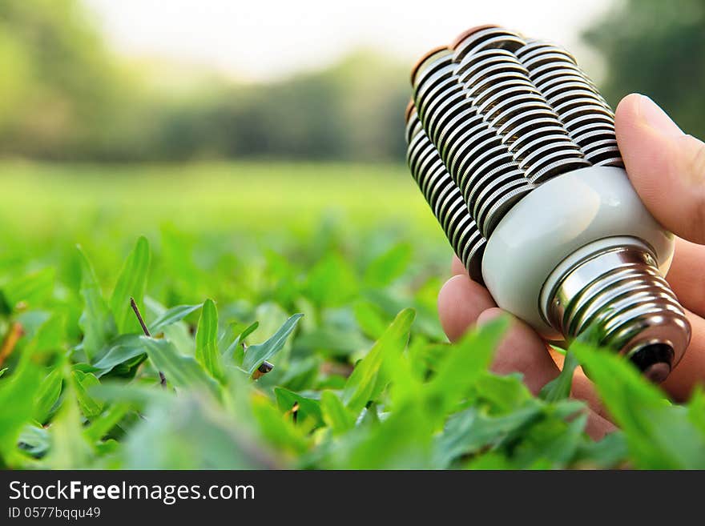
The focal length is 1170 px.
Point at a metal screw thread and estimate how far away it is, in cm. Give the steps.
Position in the image: (621, 305)
Opposite edges: (560, 278), (688, 335)
Apparent size = sqrt((688 - 560)^2 + (335 - 278)^2) = 140 px
Actual size: about 3.1 cm
Depth = focal length * actual size / apparent size = 1170 * 3.1 / 140 = 25.9 cm
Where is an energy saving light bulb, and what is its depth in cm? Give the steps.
Position in the image: (541, 196)
Opposite edges: (445, 47), (663, 379)
Apparent size = sqrt((663 - 445)^2 + (379 - 47)^2) = 397 px
Actual size: about 9.5 cm
Depth = focal length * actual size / apparent size = 1170 * 9.5 / 397 = 28.0 cm
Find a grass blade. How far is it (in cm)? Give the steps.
Position in the image: (130, 287)
Opposite edges: (120, 332), (143, 236)
Apparent size = sqrt((143 - 120)^2 + (332 - 236)^2) = 99 px
Actual size: about 2.8 cm
Depth = focal length * actual size / apparent size = 1170 * 2.8 / 99 = 33.1 cm
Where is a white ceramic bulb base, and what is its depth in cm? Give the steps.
Position in the image: (570, 242)
Opposite edges: (485, 282), (644, 206)
Apparent size = sqrt((644 - 485)^2 + (282 - 206)^2) = 176 px
Actual size: about 4.1 cm
Depth = focal length * actual size / apparent size = 1170 * 4.1 / 176 = 27.3 cm
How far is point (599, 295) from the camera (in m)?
0.258
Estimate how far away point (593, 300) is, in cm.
25.9
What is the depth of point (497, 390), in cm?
24.1
